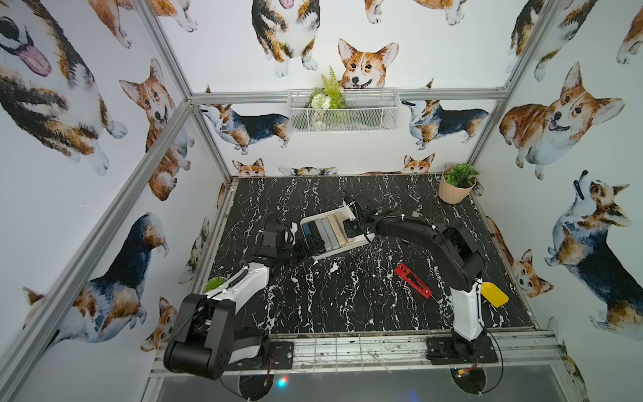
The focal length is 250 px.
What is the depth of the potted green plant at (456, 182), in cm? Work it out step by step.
Real size: about 18.5 cm
Opposite edges: (444, 201), (468, 164)
Size in pixels = sqrt((468 - 444)^2 + (201 - 164)^2) = 44 px
Distance = focal length * real size / size in pixels = 250 * 18.5 / 44 = 105.1 cm
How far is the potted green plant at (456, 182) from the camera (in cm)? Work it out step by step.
Real size: about 13.4 cm
Opposite edges: (442, 174), (470, 191)
Size in pixels = sqrt((470 - 442)^2 + (191 - 174)^2) = 33 px
Distance = focal length * real size / size in pixels = 250 * 13.4 / 33 = 101.5 cm
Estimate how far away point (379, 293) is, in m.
0.876
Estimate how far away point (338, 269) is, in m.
0.934
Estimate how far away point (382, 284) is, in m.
0.896
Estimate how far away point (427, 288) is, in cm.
85.9
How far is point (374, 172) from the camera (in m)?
1.282
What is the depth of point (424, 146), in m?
1.166
